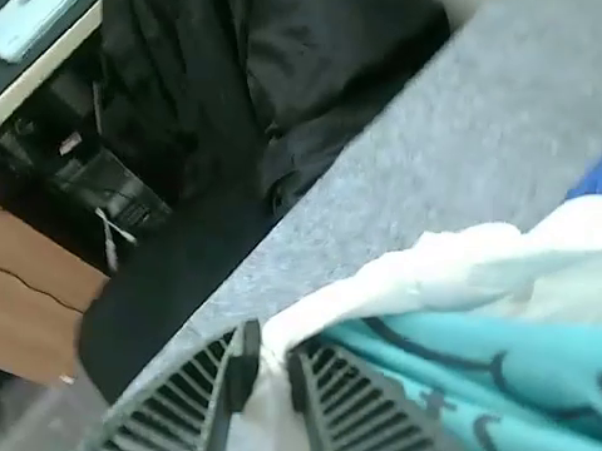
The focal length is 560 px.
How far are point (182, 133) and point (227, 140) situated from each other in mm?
149

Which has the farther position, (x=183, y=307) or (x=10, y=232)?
(x=10, y=232)

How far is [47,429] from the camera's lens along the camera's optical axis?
140.6 centimetres

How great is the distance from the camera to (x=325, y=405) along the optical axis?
10.2 centimetres

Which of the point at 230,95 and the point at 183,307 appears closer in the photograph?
the point at 230,95

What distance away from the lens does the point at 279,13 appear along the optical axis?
1.833 feet

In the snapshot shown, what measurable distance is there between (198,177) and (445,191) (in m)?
0.671

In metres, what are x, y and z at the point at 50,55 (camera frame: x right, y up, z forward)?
(-0.372, 0.252, 0.853)

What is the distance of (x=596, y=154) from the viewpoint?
356 millimetres

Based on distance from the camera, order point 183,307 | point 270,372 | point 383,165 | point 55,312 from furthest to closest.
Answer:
point 55,312 > point 183,307 > point 383,165 > point 270,372

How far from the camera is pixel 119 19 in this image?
743 millimetres

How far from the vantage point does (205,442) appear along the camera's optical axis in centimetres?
9.2

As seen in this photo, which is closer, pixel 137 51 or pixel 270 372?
pixel 270 372

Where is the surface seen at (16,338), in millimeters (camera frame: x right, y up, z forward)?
(-640, -256, 1275)

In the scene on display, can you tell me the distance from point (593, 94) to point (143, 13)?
20.84 inches

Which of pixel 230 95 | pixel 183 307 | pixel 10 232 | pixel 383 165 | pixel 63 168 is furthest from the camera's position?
pixel 63 168

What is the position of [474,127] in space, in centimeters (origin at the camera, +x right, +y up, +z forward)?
(12.6, 7.1, 41.2)

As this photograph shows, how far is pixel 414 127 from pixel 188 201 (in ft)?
2.277

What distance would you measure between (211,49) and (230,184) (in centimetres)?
37.9

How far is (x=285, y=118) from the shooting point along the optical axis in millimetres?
572

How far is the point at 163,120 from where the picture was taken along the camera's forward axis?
2.822 ft

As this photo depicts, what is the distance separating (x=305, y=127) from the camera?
0.561 metres

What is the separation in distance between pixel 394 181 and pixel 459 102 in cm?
8.0
